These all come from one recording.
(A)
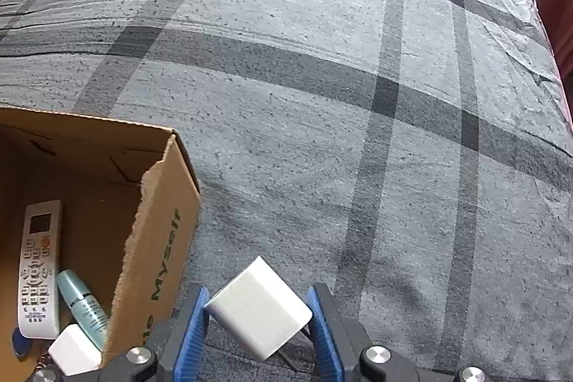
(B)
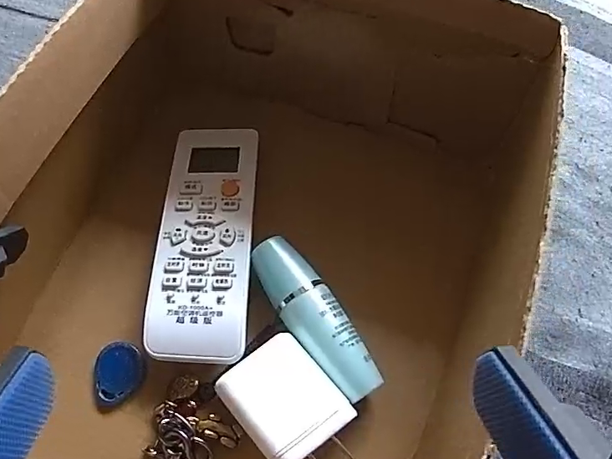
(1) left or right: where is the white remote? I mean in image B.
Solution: left
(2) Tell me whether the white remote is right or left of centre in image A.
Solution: left
